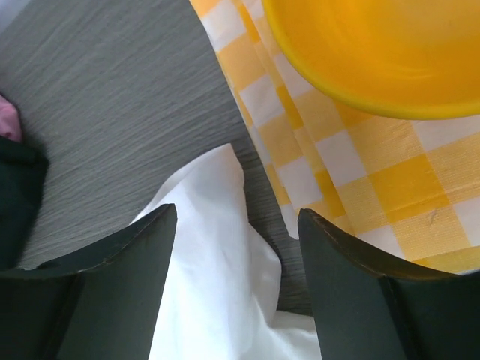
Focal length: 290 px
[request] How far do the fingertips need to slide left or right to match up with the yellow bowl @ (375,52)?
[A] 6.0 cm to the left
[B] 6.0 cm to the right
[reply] [B]
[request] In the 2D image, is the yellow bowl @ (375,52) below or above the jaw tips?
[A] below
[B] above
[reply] [B]
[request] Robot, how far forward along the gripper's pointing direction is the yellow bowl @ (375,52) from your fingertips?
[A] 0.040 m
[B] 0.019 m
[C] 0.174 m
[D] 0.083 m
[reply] [A]
